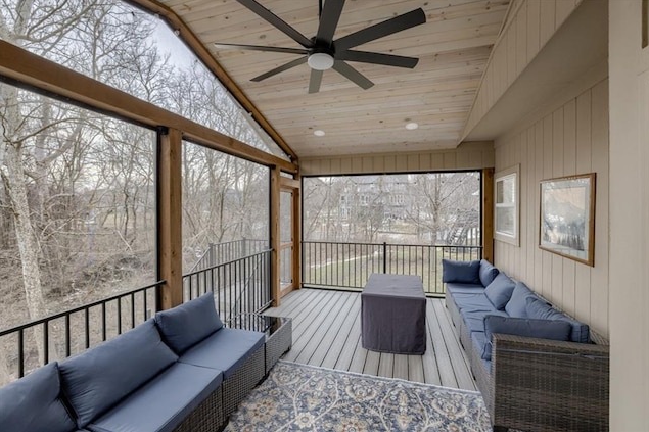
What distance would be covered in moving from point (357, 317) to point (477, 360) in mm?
1925

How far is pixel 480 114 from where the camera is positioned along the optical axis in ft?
10.8

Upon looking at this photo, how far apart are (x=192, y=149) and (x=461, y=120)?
12.2ft

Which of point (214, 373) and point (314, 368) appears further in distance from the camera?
point (314, 368)

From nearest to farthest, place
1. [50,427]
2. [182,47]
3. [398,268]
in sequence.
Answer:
[50,427] → [182,47] → [398,268]

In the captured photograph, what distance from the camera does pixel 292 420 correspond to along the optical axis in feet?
6.82

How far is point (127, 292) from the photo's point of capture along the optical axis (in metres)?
2.25

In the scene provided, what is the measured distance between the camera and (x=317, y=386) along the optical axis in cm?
246

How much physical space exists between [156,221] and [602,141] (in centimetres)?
377

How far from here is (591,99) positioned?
7.20 feet

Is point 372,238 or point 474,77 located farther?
point 372,238

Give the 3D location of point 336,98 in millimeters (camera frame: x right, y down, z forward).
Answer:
(166, -1610, 3741)

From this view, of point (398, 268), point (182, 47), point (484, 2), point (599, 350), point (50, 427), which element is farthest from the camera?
point (398, 268)

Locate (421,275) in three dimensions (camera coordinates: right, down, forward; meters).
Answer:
(2.04, 1.25, 5.77)

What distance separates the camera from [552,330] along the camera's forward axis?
195 cm

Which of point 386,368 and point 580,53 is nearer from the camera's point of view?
point 580,53

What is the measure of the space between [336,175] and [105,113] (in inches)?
150

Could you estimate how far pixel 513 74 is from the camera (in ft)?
7.45

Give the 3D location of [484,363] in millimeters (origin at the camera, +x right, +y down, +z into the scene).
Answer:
(1283, 1178, 2188)

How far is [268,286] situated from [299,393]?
2.38 metres

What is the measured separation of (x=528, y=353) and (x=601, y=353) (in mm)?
410

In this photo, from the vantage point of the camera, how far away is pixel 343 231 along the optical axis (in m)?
7.30

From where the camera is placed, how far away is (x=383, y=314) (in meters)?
3.06
